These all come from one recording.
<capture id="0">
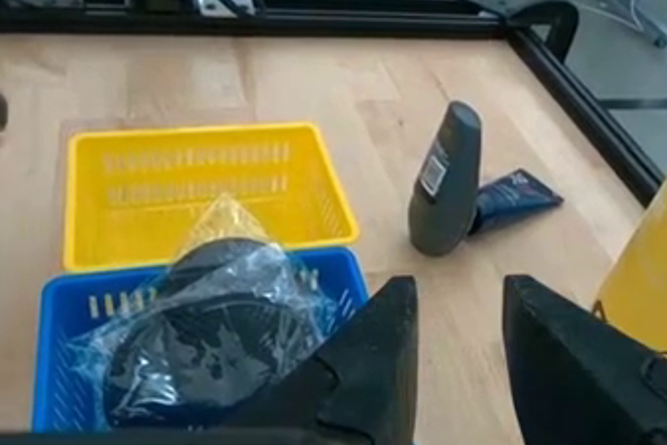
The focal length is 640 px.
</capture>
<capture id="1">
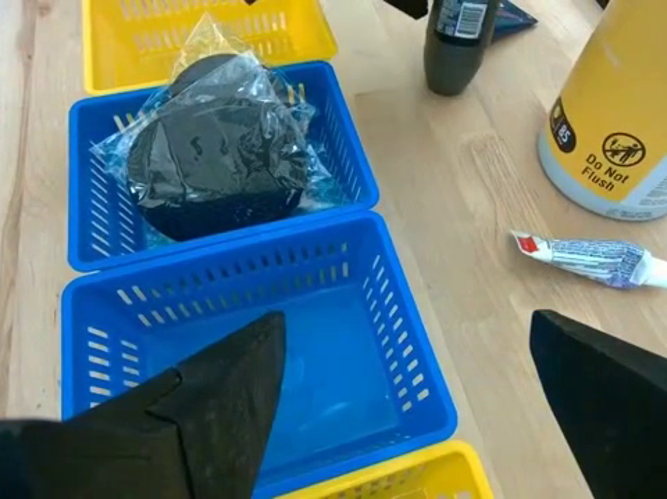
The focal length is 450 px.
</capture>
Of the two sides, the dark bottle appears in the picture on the right.
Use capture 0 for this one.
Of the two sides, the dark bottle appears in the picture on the right.
